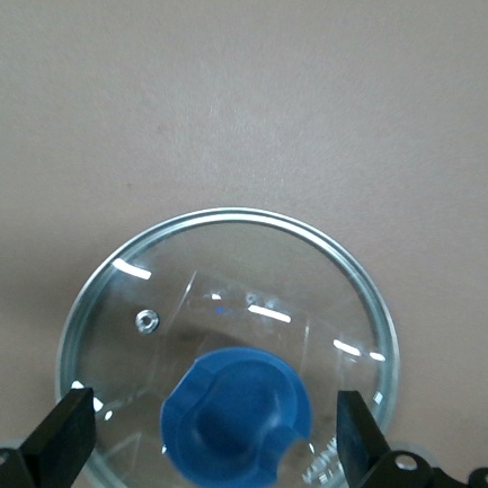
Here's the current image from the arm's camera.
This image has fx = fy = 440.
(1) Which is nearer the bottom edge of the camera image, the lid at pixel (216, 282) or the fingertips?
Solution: the fingertips
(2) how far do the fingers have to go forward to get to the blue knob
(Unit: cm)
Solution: 1.0 cm
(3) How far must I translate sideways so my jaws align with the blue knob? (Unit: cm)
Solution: right by 0.7 cm
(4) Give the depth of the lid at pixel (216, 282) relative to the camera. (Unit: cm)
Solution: 22.2 cm
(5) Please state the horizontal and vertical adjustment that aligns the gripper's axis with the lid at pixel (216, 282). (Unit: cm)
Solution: left by 0.4 cm and up by 3.4 cm
